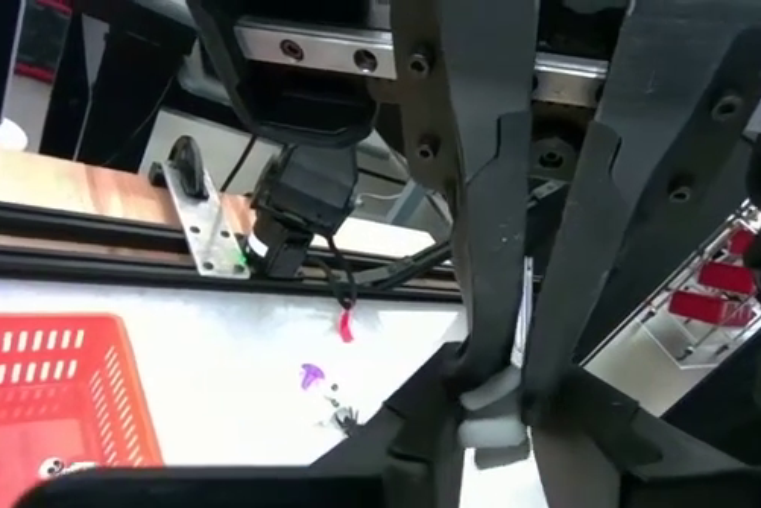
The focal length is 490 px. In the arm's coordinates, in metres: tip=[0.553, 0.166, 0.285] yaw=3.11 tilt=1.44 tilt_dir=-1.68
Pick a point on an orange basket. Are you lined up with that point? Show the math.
Orange basket: at (55, 405)
Going straight down, the gripper lands at: (498, 364)
Error right in the picture ~ -0.157 m
Error up in the picture ~ 0.150 m, ignoring height (the point only appears below the landing spot because of the viewpoint)
Picture right, in the arm's axes = (cos(yaw), sin(yaw)) = (cos(3.11), sin(3.11)) = (-1.000, 0.032)
Picture up, in the arm's axes = (-sin(yaw), cos(yaw)) = (-0.032, -1.000)
Move = error right * picture right + error up * picture up = -0.157 * (-1.000, 0.032) + 0.150 * (-0.032, -1.000) = (0.152, -0.155) m
Goal = tip + move = (0.553, 0.166) + (0.152, -0.155) = (0.705, 0.011) m
Length of the move = sqrt(0.152**2 + (-0.155)**2) = 0.217 m
Lined up (within 0.02 m)? 0.217 >= 0.02, so no
